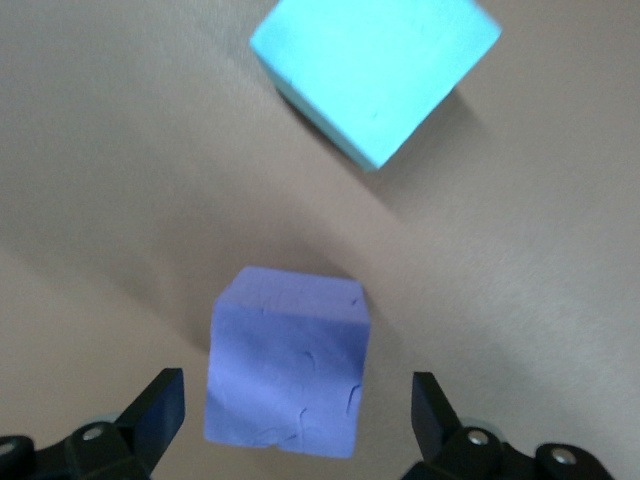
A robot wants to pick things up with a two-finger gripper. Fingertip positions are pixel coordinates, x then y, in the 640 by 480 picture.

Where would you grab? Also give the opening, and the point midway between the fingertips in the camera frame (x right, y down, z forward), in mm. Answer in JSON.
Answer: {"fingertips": [[204, 338], [382, 360]], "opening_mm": 81, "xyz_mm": [-13, 48, 175]}

